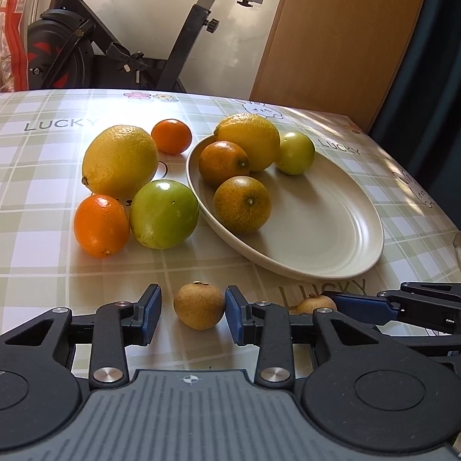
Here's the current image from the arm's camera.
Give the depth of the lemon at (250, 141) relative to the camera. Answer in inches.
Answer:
I'd estimate 9.4 inches.
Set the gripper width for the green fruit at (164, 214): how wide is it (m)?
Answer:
Looks like 0.044 meters.
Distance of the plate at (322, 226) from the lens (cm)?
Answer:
Approximately 24.0 centimeters.
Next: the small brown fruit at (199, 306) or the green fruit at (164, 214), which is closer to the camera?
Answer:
The small brown fruit, it seems.
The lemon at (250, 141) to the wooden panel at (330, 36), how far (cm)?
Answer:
The distance is about 46.1 centimeters.
